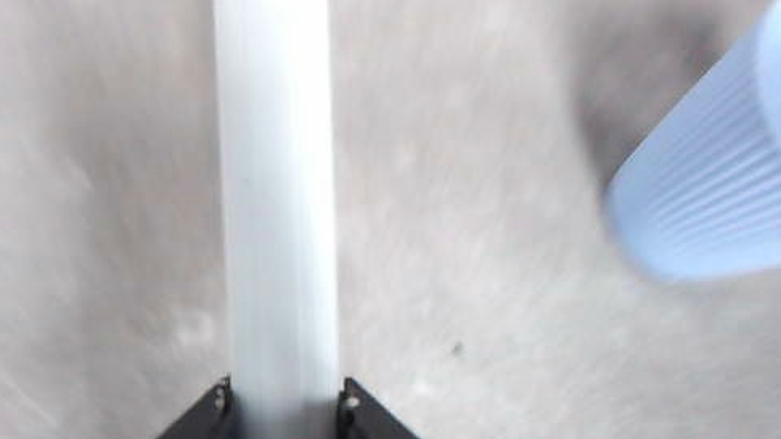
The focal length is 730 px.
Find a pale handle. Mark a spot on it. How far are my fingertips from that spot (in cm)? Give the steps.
Where the fingertips would meet: pixel (286, 404), depth ≈ 13.3 cm
Pale handle: pixel (277, 192), depth ≈ 11.4 cm
Ahead = object depth − fingertip depth = 11.4 − 13.3 = -1.9 cm
Right of the fingertips ≈ -0.1 cm
Down from the fingertips ≈ -3.7 cm
Total distance = √(ahead² + right² + down²) = √((-1.9)² + (-0.1)² + (-3.7)²) = 4.2 cm
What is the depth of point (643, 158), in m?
0.266
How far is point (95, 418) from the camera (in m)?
0.256
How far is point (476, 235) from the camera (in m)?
0.288
